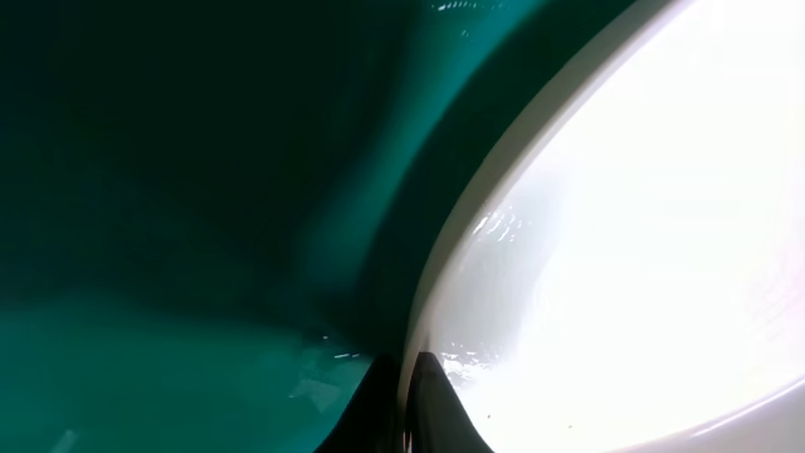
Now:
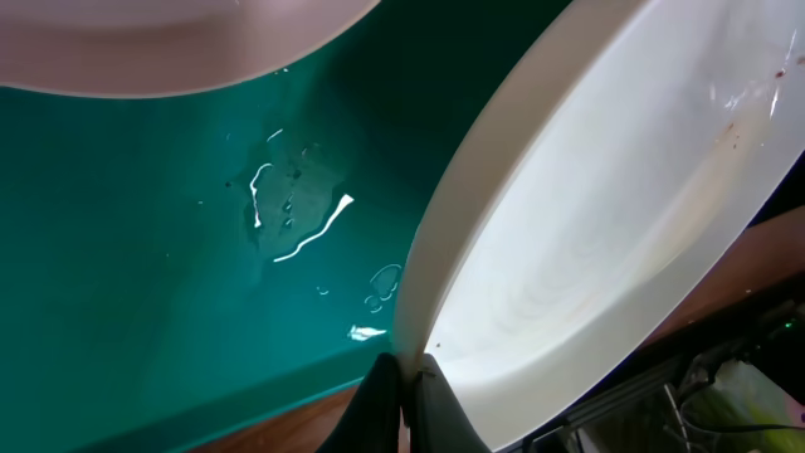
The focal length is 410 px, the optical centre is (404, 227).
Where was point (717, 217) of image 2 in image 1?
out of view
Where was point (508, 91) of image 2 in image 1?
moved
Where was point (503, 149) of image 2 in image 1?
moved
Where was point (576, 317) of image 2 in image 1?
out of view
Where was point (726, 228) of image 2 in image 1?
out of view
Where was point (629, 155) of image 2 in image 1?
out of view
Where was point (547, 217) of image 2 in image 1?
out of view
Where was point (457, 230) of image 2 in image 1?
moved
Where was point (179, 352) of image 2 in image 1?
out of view
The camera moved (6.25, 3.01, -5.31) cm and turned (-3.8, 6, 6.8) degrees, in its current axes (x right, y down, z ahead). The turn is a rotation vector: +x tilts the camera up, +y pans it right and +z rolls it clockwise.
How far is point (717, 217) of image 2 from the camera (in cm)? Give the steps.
Same point in image 1: out of view, so can't triangulate
Depth by eye ~ 16.0 cm
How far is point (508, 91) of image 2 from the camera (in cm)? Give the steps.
Same point in image 1: it moved, so can't triangulate
Depth by eye ~ 6.4 cm
